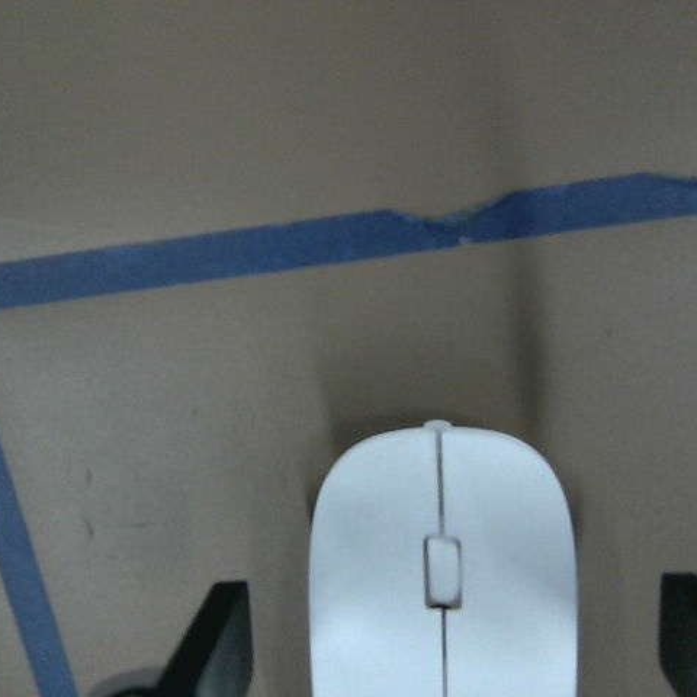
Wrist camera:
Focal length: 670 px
Operator: Please state the horizontal and vertical adjustment that aligns the gripper's axis with the mouse @ (445, 587). (in mm) No need to be exact.
Robot: left: 3 millimeters; up: 11 millimeters
